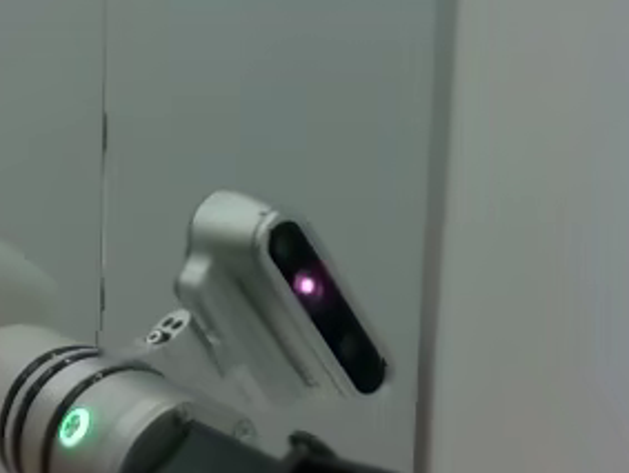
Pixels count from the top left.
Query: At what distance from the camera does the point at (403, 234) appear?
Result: 4.9 ft
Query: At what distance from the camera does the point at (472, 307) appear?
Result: 4.5 ft
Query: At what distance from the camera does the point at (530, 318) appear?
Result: 4.0 ft
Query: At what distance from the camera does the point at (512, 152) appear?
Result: 4.1 ft
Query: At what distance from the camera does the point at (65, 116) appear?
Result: 4.8 ft
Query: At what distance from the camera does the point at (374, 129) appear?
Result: 4.8 ft
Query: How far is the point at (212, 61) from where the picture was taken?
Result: 4.8 ft
